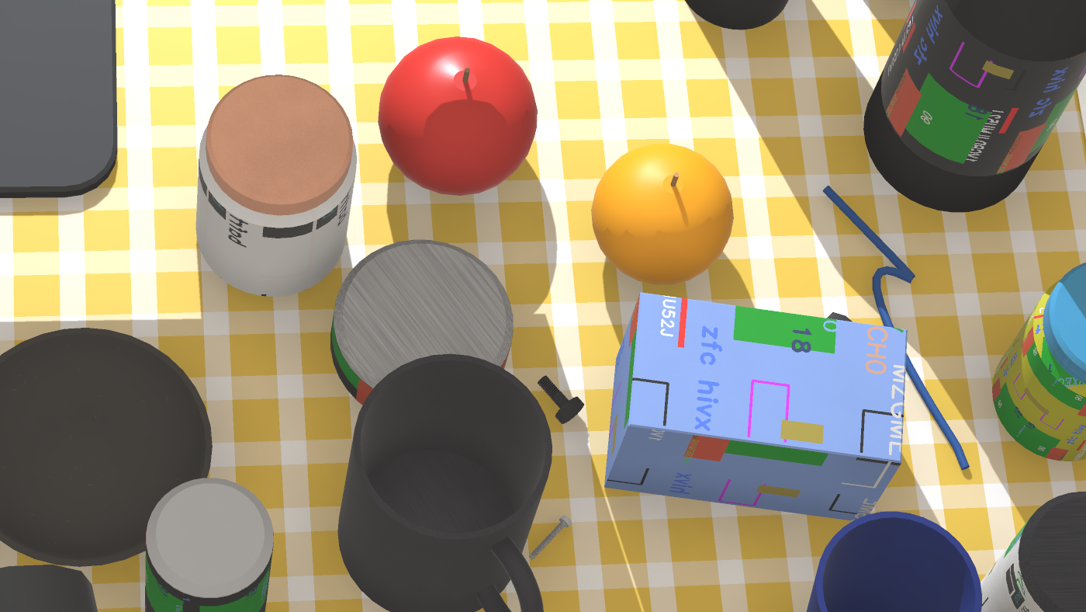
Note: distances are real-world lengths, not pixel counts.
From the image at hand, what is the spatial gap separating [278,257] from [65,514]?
153 mm

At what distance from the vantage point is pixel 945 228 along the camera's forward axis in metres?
1.502

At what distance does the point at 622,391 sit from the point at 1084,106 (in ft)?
3.414

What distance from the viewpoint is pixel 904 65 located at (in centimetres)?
144.2

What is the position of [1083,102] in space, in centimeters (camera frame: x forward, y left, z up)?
(234.5, -42.3, 15.9)

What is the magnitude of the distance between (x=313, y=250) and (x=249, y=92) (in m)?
0.082

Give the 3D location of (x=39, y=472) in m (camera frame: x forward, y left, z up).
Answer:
(1.385, 0.233, -0.077)

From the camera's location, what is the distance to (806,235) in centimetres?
149.1

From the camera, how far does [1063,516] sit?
1310 millimetres

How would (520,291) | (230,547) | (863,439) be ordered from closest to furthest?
(230,547)
(863,439)
(520,291)

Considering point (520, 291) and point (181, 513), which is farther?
point (520, 291)

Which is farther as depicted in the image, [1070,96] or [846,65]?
[846,65]

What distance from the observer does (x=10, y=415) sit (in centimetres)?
139.0

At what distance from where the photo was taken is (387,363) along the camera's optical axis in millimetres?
1395

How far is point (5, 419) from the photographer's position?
1.388 metres

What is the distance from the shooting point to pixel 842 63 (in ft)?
5.036

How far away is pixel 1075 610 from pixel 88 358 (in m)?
0.467
